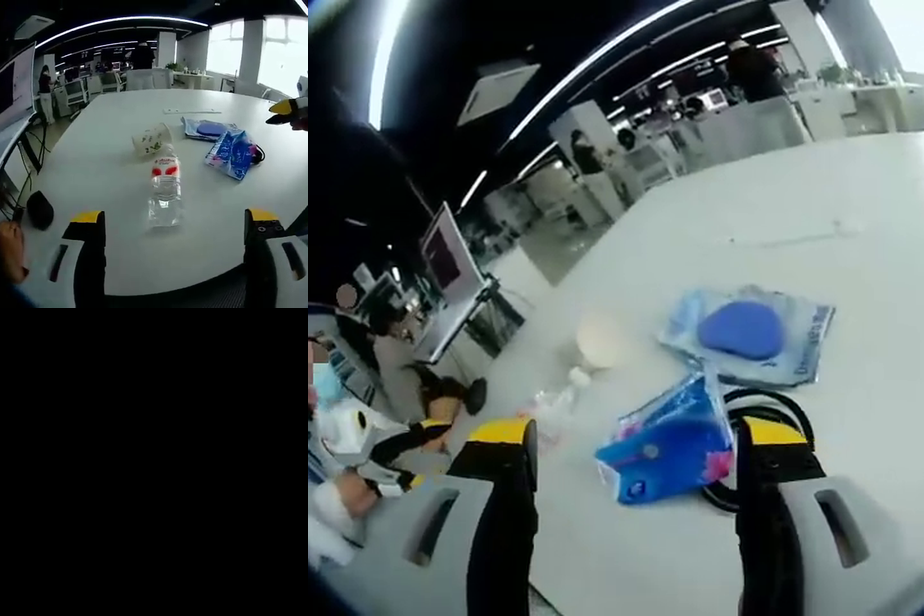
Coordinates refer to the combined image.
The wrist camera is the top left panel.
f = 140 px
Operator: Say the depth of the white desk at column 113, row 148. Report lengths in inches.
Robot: I'd say 14.9in.
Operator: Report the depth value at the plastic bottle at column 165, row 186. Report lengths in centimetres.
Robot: Depth: 20.3cm.
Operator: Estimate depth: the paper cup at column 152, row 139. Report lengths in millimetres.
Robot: Roughly 310mm from the viewpoint.
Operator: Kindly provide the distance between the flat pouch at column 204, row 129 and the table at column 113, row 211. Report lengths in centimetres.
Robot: I get 36.7cm.
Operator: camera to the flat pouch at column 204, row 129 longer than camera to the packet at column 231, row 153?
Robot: yes
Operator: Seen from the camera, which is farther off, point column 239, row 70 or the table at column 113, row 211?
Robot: point column 239, row 70
